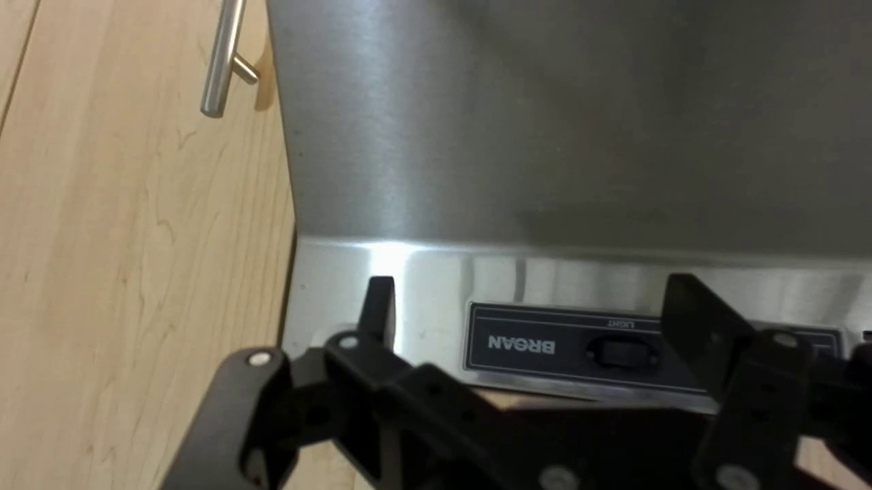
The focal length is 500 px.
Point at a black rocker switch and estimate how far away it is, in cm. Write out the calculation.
Pixel: (616, 351)
Edge pixels: (621, 368), (624, 335)
Size in pixels = √((624 − 621)² + (368 − 335)²) = 33 px
True size ≈ 1.4 cm
Depth = focal length × true size ÷ size in pixels = 500 × 1.4 ÷ 33 = 21.2 cm
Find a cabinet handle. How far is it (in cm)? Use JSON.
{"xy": [228, 63], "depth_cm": 28.0}
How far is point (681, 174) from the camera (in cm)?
17.9
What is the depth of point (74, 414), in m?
0.287
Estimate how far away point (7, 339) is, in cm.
31.4
